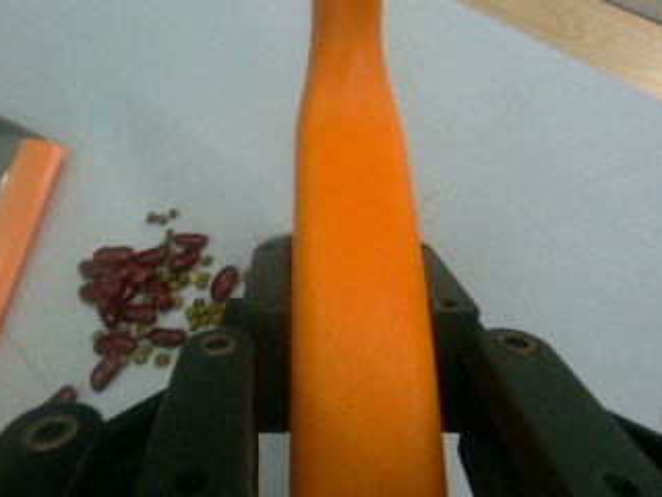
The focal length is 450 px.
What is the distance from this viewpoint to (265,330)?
78mm

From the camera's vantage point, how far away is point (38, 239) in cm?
18.6

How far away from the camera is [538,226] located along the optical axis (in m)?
0.204

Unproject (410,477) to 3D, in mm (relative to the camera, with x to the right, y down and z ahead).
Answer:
(11, 32, 64)

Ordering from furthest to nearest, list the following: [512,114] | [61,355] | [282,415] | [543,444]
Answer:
[512,114]
[61,355]
[282,415]
[543,444]

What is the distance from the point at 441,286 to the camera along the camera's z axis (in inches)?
3.43

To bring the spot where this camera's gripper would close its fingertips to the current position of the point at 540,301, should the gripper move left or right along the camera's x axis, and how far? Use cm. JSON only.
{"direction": "right", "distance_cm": 8.3}

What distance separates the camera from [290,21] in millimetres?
266

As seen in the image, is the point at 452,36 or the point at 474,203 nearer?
the point at 474,203

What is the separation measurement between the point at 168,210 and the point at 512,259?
15.0 cm

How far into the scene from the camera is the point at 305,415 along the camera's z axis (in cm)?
6.9

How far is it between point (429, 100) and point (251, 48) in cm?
10.4

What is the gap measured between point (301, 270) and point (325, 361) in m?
0.017

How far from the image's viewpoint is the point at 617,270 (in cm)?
19.5

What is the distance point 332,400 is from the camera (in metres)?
0.069

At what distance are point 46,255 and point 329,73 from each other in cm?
15.2

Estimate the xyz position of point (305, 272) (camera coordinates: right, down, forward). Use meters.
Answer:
(-0.005, 0.004, 0.080)

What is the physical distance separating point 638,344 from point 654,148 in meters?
0.108

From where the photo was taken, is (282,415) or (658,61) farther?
(658,61)

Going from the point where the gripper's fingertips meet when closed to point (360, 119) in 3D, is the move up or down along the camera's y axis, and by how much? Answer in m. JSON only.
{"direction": "up", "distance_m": 0.033}

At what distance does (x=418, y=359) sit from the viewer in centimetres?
7.2

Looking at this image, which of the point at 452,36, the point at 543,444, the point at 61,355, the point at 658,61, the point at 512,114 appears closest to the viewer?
the point at 543,444

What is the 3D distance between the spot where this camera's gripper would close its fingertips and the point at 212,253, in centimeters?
9.1

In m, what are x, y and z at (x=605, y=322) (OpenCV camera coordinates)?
(0.107, 0.029, 0.183)

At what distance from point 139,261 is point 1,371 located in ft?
0.210

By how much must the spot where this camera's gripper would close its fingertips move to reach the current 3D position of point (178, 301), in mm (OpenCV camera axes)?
(-61, 14, 62)
